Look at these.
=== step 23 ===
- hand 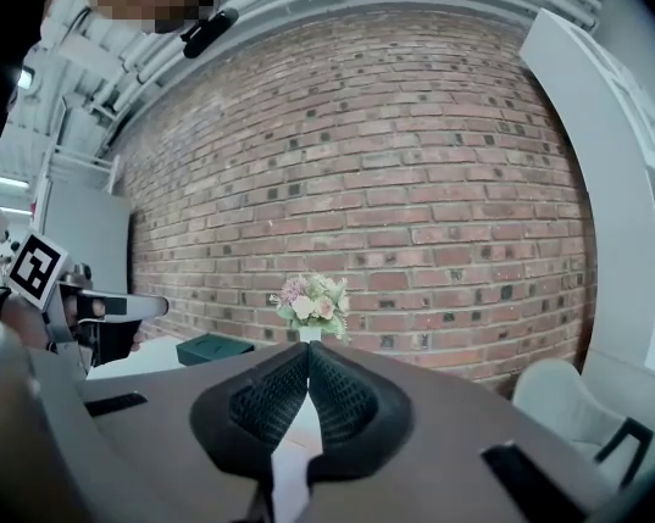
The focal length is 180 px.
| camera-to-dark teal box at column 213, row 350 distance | 51 cm |
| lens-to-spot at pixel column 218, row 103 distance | 67 cm |
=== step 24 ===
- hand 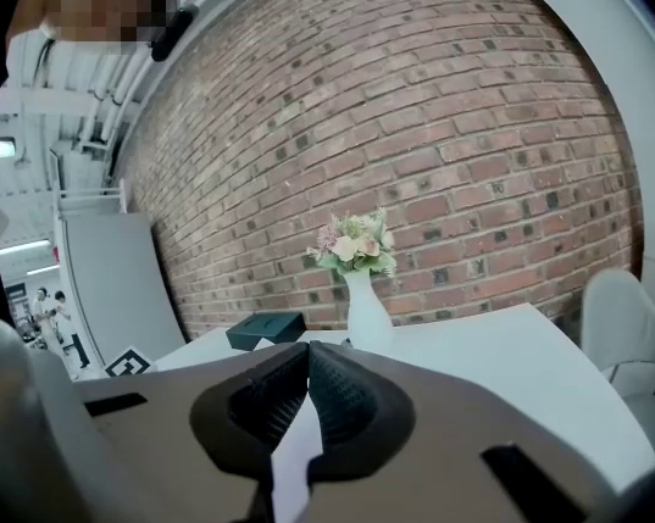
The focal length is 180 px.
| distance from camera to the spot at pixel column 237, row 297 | 73 cm |
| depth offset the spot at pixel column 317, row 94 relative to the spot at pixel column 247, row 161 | -13 cm |
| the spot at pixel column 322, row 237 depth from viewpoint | 37 cm |
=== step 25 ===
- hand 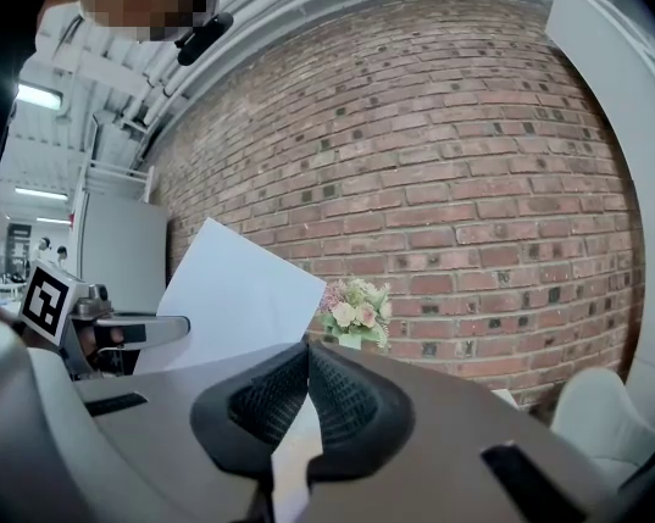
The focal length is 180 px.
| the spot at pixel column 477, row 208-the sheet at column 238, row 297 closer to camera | the sheet at column 238, row 297 |
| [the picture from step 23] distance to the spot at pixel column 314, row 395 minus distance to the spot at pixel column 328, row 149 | -45 cm |
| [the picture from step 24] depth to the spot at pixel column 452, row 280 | 44 cm |
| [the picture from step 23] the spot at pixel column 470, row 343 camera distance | 46 cm |
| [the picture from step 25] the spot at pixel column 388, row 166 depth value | 49 cm |
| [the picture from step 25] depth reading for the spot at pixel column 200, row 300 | 19 cm |
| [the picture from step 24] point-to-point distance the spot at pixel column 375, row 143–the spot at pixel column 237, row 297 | 76 cm |
